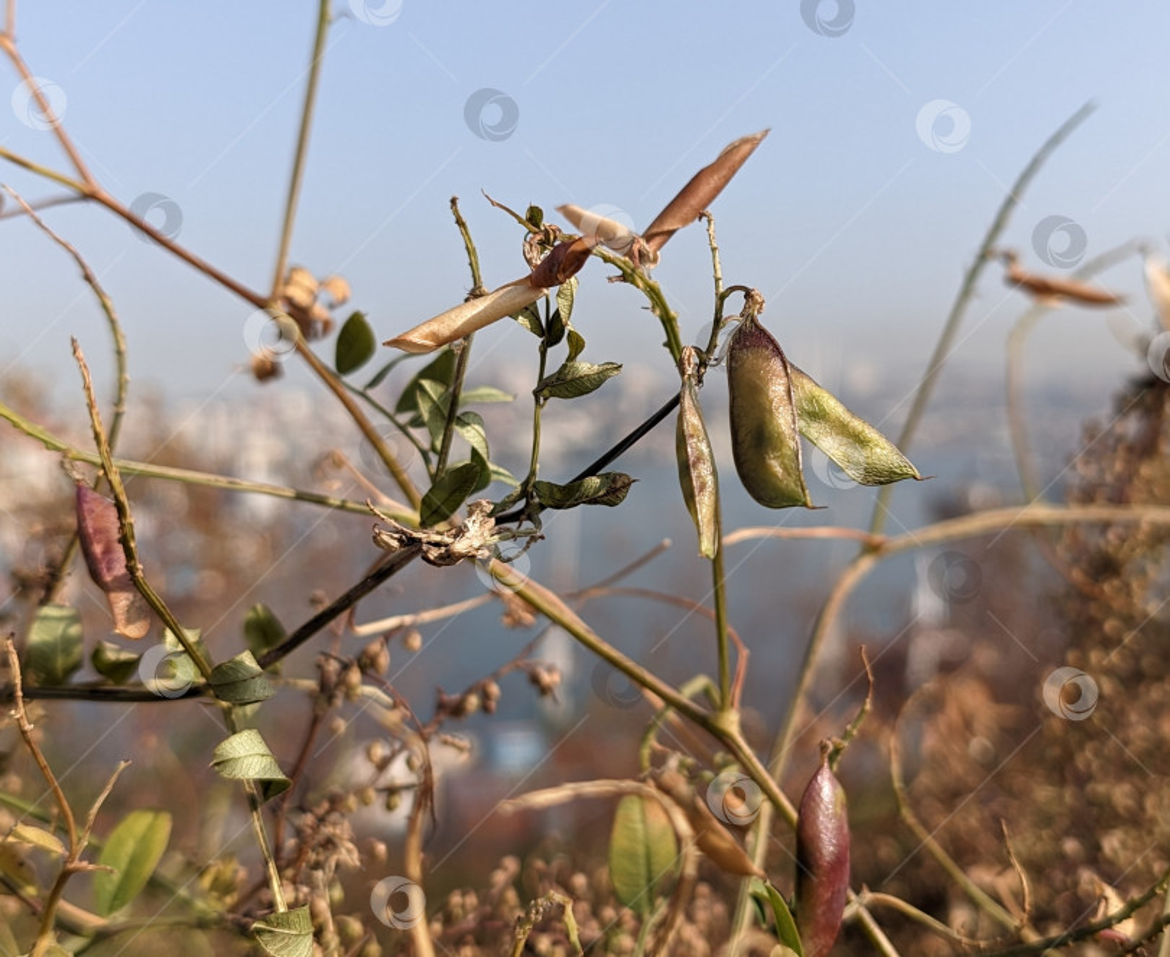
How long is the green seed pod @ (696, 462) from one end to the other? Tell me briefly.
Roughly 2.4 centimetres.
